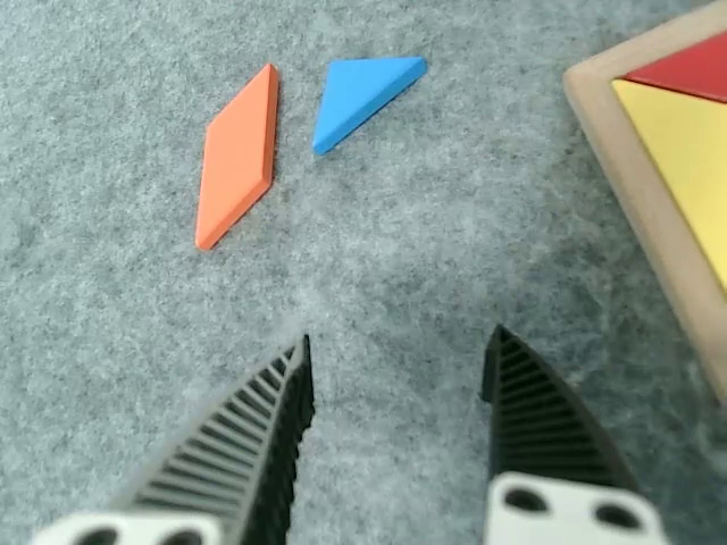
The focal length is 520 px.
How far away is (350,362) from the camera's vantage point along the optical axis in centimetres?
17.8

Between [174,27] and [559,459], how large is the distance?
0.829ft

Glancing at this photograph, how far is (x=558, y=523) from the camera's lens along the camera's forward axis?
0.249ft

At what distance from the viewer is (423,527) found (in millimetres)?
161

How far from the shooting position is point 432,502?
0.531 feet

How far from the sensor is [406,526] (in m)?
0.162

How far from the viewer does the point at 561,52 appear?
0.174 meters

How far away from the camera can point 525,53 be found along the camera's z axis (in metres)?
0.178

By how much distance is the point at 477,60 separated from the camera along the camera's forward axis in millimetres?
183

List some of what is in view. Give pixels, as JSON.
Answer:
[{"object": "orange parallelogram", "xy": [236, 157]}]

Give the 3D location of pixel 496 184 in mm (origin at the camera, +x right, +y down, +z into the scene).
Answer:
(48, -28, 172)

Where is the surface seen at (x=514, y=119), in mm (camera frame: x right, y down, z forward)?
(54, -50, 174)
